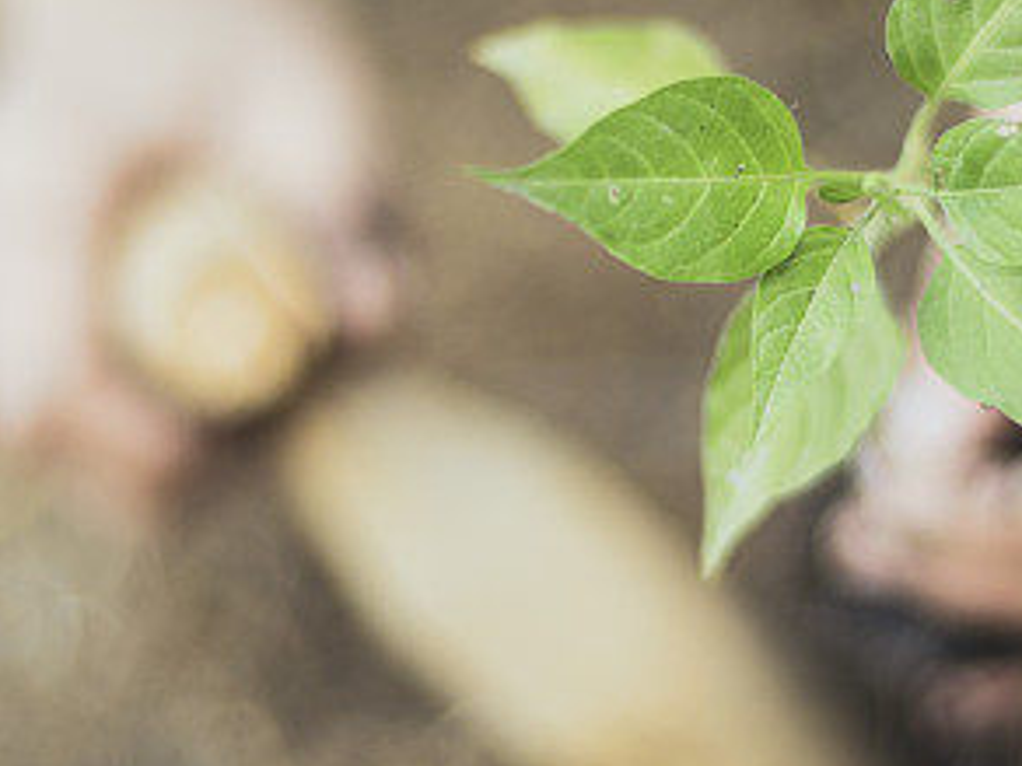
Question: Find the distance between the young plant @ (820, 274) and the green leaf @ (792, 383).
Answer: 0.7 in

Question: Of the two, the young plant @ (820, 274) and pixel (729, 757), which is closest to the camera?
Answer: the young plant @ (820, 274)

Question: Tell me how far into the scene the green leaf @ (792, 383) sits, measured from the camera.
Answer: 12.6 in

Question: I need the actual distance from pixel (764, 435) to pixel (729, 757), not the on-screen one.
Answer: 9.0 in

Question: Does pixel (407, 547) fall at a range of less than 10 in from the camera? Yes or no?
Answer: no

Question: Find the depth of pixel (764, 435).
Answer: 12.5 in

Question: depth of pixel (761, 250)
Answer: 12.8 in

